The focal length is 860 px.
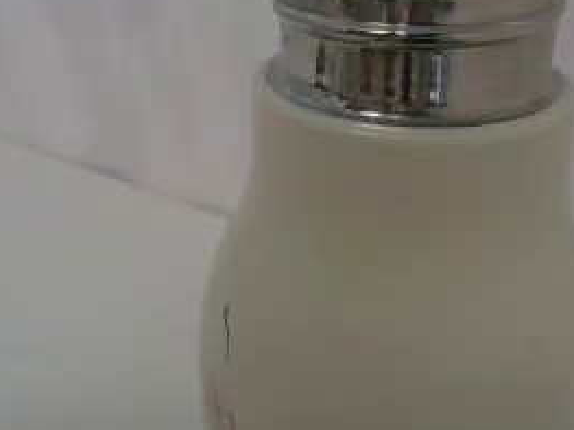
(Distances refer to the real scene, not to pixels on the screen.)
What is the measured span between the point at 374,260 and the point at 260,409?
31 mm

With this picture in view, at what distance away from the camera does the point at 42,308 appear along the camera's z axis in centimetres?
43.8

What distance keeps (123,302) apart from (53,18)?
0.182m

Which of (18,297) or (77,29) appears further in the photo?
(77,29)

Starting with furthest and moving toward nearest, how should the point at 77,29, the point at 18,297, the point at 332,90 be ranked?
the point at 77,29 → the point at 18,297 → the point at 332,90

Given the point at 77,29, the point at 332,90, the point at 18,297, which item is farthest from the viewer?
the point at 77,29

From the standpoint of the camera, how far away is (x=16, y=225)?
0.501 meters

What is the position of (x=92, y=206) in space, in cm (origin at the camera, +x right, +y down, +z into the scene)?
(-11.5, -0.5, 52.5)

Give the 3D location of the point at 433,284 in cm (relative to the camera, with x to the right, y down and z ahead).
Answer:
(2.0, 0.9, 11.5)

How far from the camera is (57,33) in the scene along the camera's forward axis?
517mm

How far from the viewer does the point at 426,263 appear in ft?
0.373

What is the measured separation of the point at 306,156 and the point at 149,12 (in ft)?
1.264

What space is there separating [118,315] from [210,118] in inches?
4.92

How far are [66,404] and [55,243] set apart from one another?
0.429 ft

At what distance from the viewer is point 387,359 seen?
0.117m

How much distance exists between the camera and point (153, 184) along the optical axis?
537 millimetres

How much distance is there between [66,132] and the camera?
553mm

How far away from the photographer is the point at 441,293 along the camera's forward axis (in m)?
0.115

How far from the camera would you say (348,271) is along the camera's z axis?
0.116m

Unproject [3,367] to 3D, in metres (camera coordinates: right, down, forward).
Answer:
(-0.128, 0.069, 0.398)

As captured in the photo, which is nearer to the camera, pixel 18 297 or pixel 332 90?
pixel 332 90
